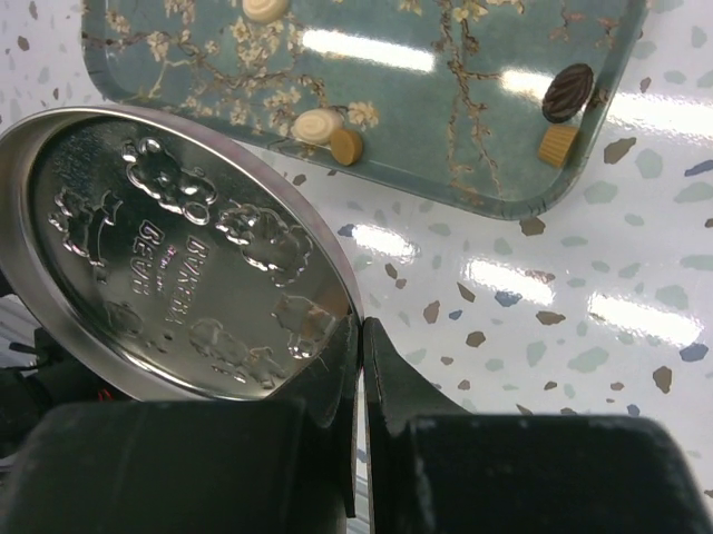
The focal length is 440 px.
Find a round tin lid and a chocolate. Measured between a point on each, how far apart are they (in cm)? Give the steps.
Round tin lid: at (169, 258), depth: about 15.5 cm
Chocolate: at (570, 88), depth: about 25.7 cm
Offset across the image: about 21.8 cm
Depth offset = 25.7 - 15.5 = 10.2 cm
Distance = sqrt(offset across the image^2 + depth offset^2) = sqrt(21.8^2 + 10.2^2) = 24.1 cm
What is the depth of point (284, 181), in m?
0.12
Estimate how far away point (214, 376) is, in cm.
18.7
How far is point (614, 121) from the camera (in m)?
0.27
